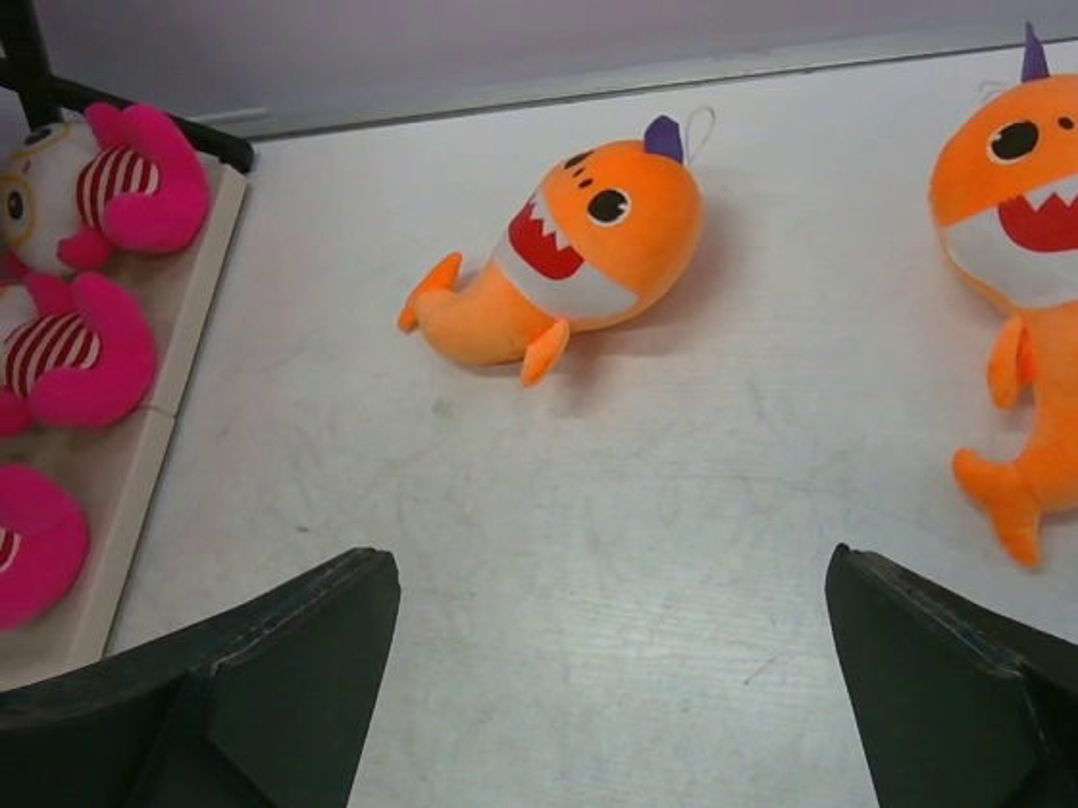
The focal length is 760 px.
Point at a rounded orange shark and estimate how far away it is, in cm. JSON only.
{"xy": [605, 235], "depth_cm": 41.6}
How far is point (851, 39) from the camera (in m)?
0.531
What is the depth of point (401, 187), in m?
0.613
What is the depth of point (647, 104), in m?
0.560
